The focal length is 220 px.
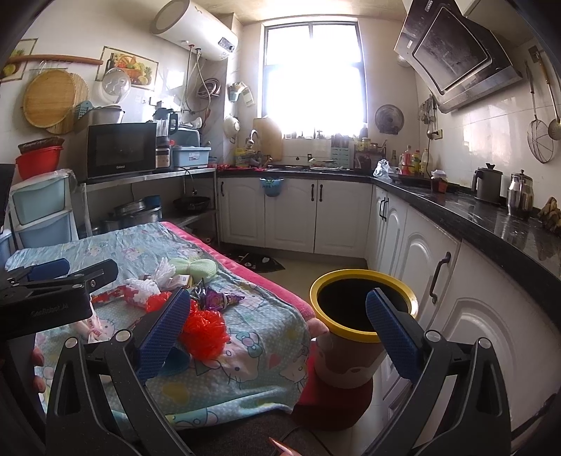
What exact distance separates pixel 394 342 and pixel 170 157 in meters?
1.437

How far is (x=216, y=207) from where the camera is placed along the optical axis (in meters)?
1.793

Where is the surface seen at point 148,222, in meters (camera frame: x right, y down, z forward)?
(-0.764, -0.049, 1.102)

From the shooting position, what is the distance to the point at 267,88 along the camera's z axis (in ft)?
6.614

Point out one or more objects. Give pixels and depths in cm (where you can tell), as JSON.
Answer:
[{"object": "red stool", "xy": [333, 403], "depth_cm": 40.2}, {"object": "yellow-rimmed bin", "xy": [362, 303]}, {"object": "bright window", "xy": [312, 70]}, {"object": "black counter", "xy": [491, 225]}]

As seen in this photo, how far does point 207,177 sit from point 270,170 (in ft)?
1.815

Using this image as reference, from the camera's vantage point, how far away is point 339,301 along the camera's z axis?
22.74 inches

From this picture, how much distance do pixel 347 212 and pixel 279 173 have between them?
1.938 feet

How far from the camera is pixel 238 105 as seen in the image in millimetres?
2036

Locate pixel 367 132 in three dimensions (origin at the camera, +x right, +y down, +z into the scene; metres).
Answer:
(0.866, -0.944, 1.799)

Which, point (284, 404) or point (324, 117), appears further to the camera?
point (324, 117)

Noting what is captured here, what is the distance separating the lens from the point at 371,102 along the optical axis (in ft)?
5.550

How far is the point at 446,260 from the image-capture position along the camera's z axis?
0.348m

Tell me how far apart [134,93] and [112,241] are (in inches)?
49.31

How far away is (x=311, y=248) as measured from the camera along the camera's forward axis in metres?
1.708

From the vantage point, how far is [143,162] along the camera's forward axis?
89.8 centimetres

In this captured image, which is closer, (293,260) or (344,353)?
(344,353)

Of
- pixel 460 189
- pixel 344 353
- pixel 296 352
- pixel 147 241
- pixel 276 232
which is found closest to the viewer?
pixel 296 352
